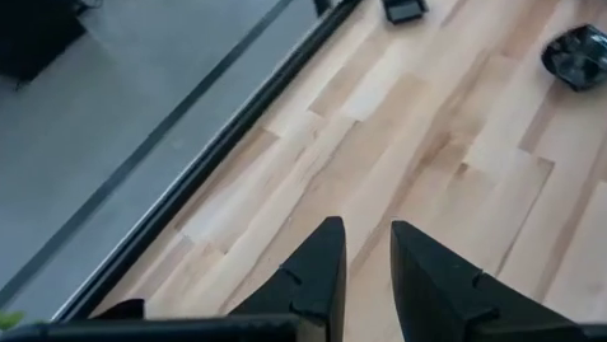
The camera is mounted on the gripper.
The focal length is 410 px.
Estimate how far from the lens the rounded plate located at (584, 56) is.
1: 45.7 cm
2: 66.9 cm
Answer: 1
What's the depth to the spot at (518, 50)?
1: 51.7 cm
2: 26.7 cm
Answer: 1
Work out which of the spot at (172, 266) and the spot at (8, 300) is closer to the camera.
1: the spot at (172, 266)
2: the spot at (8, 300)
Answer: 1
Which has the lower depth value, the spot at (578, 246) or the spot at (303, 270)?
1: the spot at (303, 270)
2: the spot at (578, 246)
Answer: 1
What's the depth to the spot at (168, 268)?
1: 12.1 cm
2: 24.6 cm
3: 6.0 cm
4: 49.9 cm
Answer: 4
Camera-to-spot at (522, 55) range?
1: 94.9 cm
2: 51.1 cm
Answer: 2
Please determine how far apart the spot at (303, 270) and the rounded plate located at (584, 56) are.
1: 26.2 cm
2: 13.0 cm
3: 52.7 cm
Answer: 3
